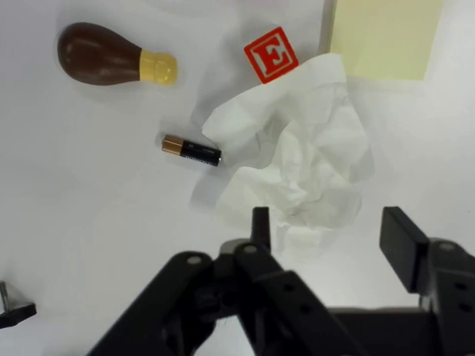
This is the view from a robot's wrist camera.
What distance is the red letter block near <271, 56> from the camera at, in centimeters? 24.7 cm.
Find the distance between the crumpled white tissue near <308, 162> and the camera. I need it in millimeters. 307 mm.
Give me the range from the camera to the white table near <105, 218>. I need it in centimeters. 33.2 cm.
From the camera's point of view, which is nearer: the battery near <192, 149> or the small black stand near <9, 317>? The battery.
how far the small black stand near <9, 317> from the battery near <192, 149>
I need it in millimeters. 244 mm.
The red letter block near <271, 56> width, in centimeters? 3.0 cm.
